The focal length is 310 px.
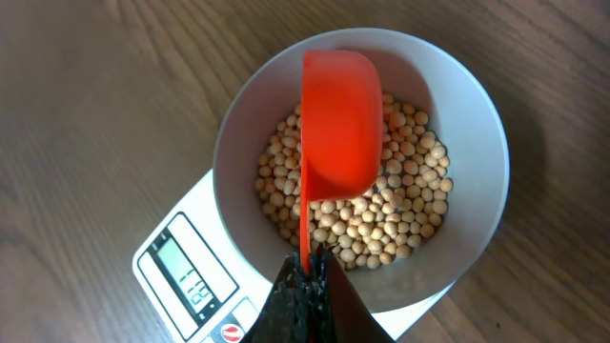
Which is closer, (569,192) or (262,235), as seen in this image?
(262,235)

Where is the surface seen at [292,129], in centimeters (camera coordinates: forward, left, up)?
(17.0, 0.5, 2.2)

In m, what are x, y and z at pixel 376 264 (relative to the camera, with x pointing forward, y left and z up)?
(0.149, -0.036, -0.046)

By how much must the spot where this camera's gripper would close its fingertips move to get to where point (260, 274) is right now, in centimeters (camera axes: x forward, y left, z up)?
(3.0, 1.7, -0.8)

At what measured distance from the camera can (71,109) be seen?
0.942 feet

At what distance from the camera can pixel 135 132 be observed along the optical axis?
26.2 cm

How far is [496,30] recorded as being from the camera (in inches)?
8.05

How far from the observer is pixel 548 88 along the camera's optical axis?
18.9 cm

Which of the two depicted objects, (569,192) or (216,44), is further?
(216,44)

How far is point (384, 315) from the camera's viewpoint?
16.4 cm

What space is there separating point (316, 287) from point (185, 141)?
0.203m

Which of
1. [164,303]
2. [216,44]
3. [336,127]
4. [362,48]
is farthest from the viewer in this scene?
[216,44]

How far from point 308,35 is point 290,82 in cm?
10.3

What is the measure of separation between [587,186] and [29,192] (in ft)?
1.395

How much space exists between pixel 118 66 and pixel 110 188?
114 mm

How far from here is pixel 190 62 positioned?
0.862 feet

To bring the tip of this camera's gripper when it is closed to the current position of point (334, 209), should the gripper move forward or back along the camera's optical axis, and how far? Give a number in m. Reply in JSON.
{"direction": "forward", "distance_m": 0.059}

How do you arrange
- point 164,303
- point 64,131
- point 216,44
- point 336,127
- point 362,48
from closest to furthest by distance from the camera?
point 336,127
point 362,48
point 164,303
point 216,44
point 64,131

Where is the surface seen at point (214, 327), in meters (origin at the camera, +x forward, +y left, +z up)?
(0.194, 0.055, -0.099)

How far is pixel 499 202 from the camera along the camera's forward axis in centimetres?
10.8

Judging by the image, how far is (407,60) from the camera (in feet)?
0.453

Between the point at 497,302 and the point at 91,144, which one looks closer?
the point at 497,302

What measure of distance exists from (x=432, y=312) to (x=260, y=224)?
0.381 feet

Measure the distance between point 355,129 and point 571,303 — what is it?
163 millimetres

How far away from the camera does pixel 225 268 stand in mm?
196

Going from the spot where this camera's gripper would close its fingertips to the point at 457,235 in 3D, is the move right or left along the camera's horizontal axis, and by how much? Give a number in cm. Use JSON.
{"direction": "right", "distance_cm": 6.4}

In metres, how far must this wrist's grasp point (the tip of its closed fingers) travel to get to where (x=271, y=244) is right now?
0.056
